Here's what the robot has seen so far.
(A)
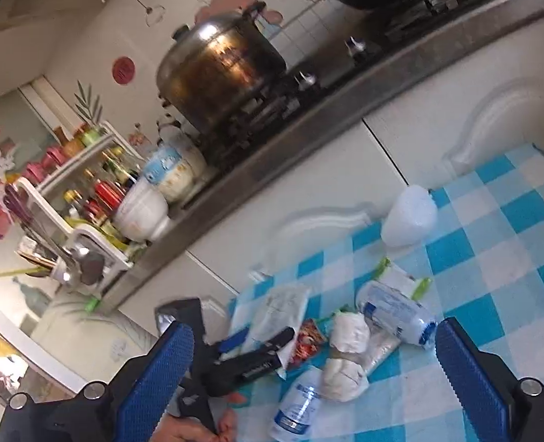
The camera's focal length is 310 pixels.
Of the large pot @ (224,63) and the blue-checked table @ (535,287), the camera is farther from the large pot.
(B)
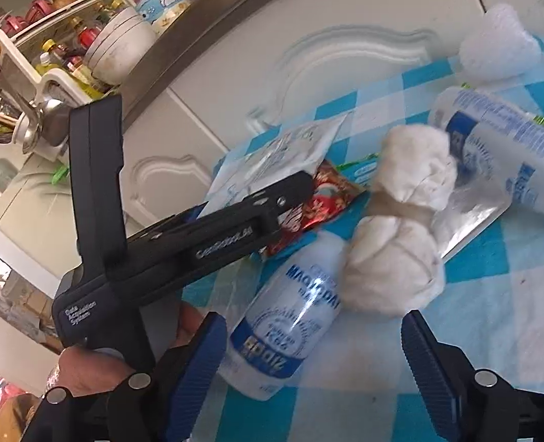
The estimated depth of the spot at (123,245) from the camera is 136 millimeters.
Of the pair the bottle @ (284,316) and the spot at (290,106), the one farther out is the spot at (290,106).
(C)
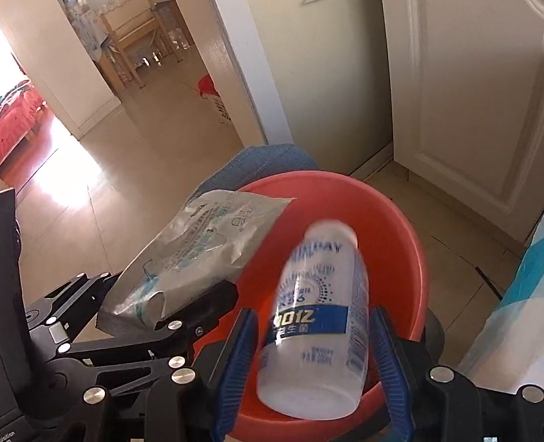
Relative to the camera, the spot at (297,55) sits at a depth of 549 millimeters.
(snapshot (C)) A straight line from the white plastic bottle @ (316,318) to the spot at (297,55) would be 571 millimeters long.
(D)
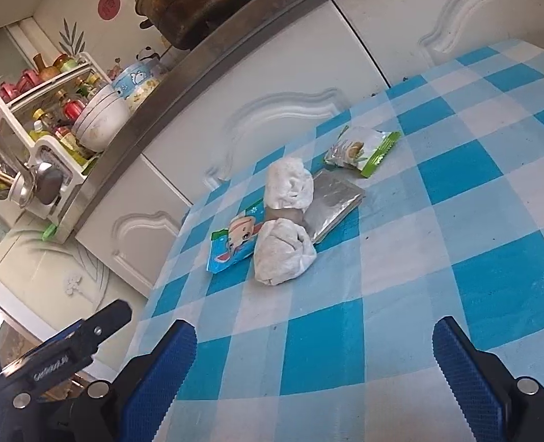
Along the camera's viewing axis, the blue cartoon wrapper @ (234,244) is 315 millimeters out.
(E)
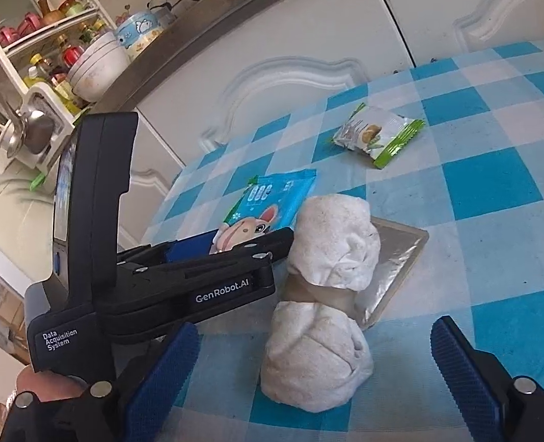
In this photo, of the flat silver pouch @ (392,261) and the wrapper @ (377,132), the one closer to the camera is the flat silver pouch.
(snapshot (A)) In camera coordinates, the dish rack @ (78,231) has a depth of 641 millimeters.
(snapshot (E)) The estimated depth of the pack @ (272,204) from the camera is 250 millimeters.
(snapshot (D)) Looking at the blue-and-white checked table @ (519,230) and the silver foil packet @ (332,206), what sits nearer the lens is the blue-and-white checked table.
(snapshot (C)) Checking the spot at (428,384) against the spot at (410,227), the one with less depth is the spot at (428,384).
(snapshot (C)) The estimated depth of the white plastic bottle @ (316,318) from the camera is 103 millimeters.
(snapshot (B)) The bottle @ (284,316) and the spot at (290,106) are 319 millimeters apart.
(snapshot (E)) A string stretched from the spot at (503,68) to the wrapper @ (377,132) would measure 176 millimeters.
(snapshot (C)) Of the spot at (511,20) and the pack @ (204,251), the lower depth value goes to the pack @ (204,251).
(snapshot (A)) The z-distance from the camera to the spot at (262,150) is 434 millimeters.
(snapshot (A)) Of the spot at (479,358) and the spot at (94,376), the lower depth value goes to the spot at (479,358).
